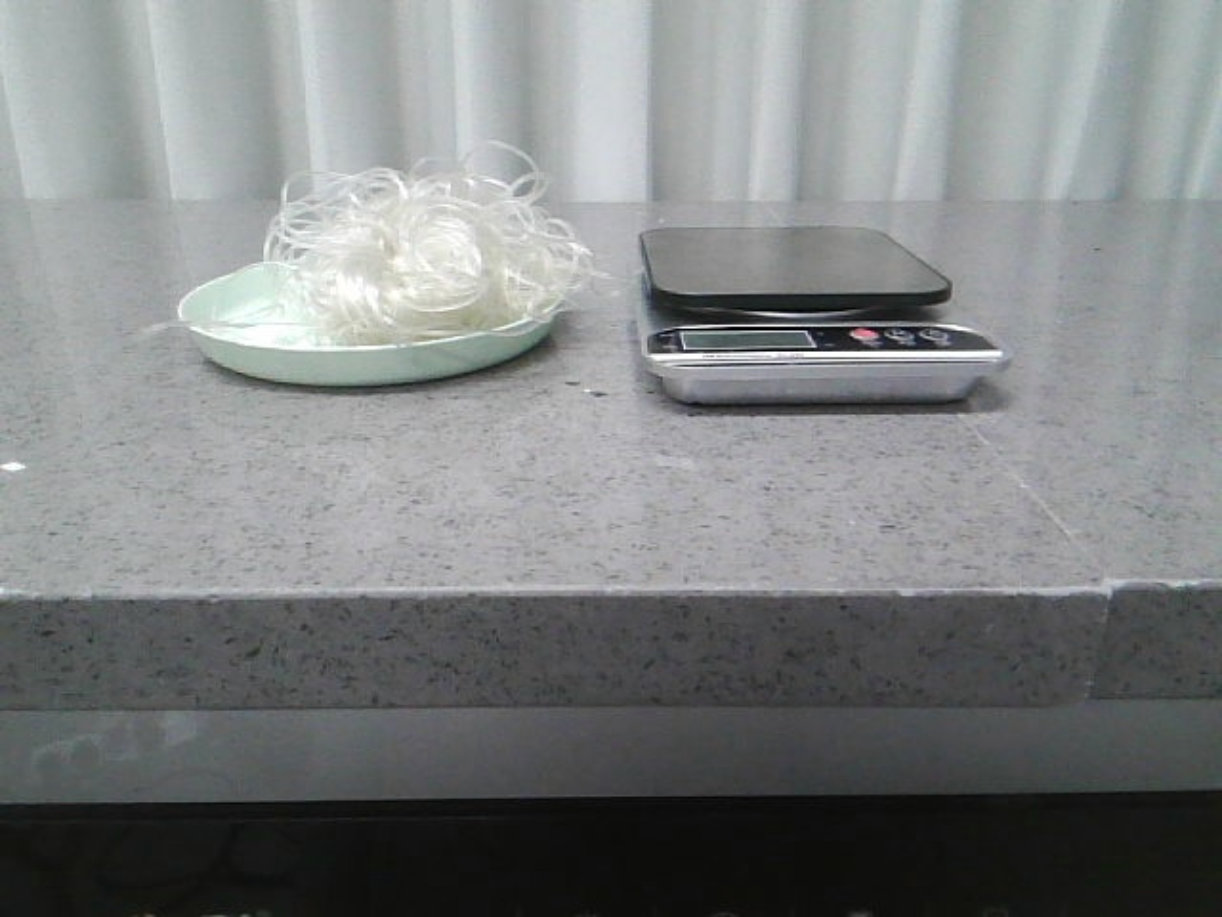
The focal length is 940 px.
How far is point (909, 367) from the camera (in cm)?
36.2
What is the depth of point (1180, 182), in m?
0.859
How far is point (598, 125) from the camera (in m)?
0.833
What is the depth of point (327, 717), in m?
0.295
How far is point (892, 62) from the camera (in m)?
0.857
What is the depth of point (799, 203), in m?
0.880
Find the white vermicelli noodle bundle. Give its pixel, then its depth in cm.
(464, 243), 39.6 cm
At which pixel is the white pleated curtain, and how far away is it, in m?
(102, 100), 0.855 m
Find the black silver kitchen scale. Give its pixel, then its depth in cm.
(737, 316), 42.0 cm
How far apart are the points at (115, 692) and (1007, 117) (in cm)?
89.1
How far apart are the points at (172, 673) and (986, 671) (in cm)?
23.1
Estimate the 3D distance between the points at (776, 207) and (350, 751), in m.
0.672
